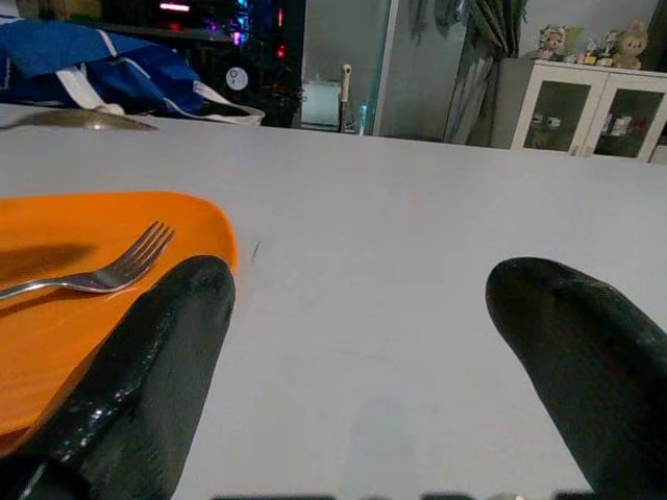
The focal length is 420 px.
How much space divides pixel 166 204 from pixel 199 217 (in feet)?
0.096

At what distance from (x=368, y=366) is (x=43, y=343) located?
139 millimetres

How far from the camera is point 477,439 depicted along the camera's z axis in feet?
0.516

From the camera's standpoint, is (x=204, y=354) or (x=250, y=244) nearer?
(x=204, y=354)

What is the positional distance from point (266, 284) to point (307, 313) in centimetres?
3.3

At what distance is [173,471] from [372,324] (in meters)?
0.153

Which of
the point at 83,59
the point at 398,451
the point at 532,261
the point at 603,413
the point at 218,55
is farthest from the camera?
the point at 218,55

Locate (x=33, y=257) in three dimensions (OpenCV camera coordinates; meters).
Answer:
(-0.170, 0.005, 0.239)

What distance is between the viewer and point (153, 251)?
240 millimetres

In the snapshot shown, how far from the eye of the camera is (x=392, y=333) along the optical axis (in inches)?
8.26

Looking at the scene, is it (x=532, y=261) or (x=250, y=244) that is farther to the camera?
(x=250, y=244)

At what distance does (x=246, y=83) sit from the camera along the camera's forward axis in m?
0.897

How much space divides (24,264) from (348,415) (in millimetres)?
198

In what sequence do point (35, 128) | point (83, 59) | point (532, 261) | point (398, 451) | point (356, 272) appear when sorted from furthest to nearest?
point (83, 59), point (35, 128), point (356, 272), point (398, 451), point (532, 261)

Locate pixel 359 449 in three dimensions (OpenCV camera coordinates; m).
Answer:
(0.009, 0.071, 0.149)

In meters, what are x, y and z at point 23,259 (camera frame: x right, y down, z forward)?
(-0.174, 0.006, 0.236)

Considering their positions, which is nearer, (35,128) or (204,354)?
(204,354)

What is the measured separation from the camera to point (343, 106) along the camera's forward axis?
1.112 metres

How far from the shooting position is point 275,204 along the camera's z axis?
0.352 metres

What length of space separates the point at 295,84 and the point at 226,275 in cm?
106.1

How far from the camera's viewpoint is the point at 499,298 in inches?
3.89

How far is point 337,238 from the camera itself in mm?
305

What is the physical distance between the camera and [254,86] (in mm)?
901
